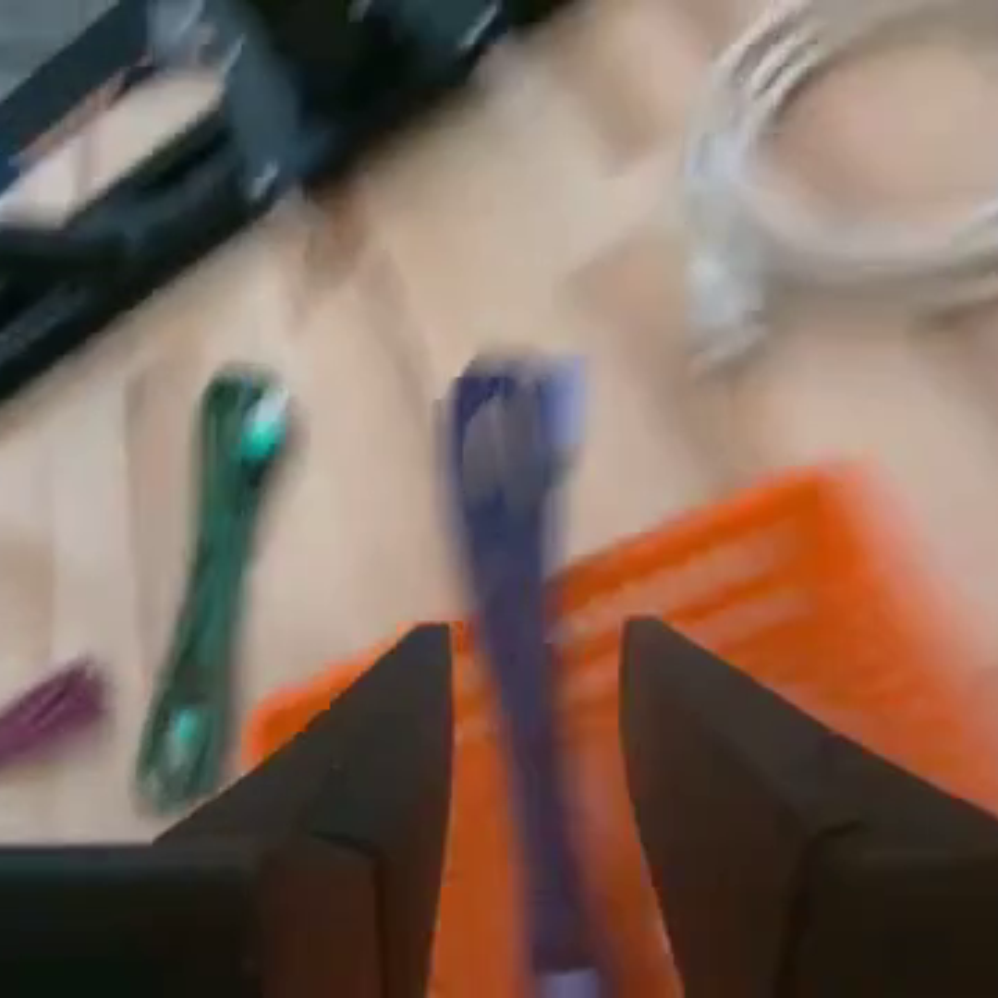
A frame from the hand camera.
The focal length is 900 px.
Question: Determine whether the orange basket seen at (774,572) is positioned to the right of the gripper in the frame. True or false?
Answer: true

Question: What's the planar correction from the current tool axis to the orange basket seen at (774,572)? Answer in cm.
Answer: 6.2 cm to the right; 3.0 cm down.

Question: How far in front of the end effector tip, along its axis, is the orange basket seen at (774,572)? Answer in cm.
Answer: Approx. 9.0 cm.

